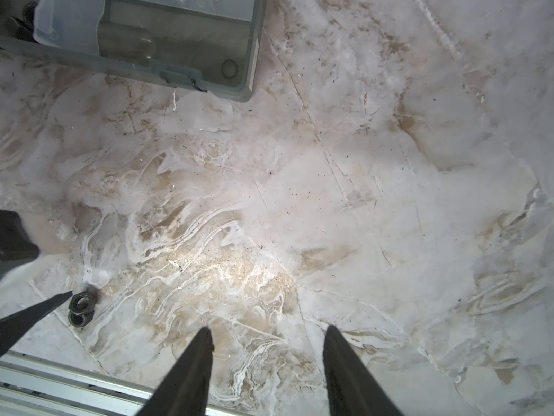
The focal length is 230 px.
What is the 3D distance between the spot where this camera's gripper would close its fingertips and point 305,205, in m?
0.148

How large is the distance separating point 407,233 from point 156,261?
0.257m

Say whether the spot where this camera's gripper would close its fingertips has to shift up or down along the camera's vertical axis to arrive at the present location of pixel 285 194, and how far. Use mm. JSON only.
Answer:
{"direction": "up", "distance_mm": 63}

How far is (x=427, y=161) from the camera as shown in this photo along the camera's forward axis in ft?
0.713

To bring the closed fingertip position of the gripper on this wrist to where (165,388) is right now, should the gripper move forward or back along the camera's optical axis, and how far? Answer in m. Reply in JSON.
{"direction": "back", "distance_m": 0.031}

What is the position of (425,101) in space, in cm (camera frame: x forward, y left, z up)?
(20.9, -13.0, 8.8)

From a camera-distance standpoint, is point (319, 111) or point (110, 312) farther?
point (110, 312)

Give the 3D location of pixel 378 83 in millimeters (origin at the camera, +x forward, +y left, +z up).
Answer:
(208, -89, 103)

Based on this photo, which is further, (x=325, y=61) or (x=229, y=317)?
(x=229, y=317)

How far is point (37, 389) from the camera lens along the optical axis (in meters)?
0.283

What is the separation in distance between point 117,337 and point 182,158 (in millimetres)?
211

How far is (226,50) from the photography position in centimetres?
20.8

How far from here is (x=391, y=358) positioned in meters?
0.251

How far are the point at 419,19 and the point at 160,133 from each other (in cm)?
24.7

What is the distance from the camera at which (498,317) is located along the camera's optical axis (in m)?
0.238

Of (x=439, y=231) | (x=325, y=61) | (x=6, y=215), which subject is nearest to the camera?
(x=6, y=215)

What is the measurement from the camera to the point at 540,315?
0.236 metres

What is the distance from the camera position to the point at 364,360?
253mm

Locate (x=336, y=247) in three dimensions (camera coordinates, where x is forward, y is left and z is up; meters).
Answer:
(0.234, -0.058, -0.036)

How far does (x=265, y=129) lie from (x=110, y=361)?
1.010 feet

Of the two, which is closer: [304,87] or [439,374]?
[304,87]

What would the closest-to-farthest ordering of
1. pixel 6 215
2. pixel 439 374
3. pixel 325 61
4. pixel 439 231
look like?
1. pixel 6 215
2. pixel 325 61
3. pixel 439 231
4. pixel 439 374

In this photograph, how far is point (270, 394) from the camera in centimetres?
26.6

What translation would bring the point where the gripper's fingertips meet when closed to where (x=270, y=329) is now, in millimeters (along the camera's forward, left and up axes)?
(158, 2, -73)

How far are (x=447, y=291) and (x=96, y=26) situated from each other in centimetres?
40.3

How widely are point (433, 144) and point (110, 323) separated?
14.95 inches

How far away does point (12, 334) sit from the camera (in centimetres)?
15.4
